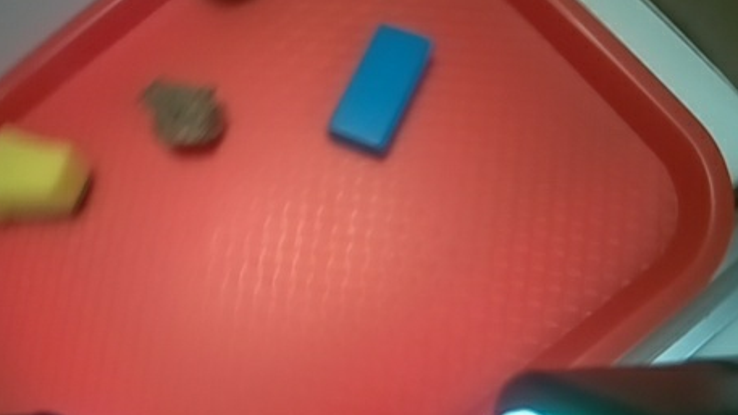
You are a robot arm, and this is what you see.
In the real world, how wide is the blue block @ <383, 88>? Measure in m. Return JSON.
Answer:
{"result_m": 0.031}
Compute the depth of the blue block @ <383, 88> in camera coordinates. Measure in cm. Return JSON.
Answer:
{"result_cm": 25.6}
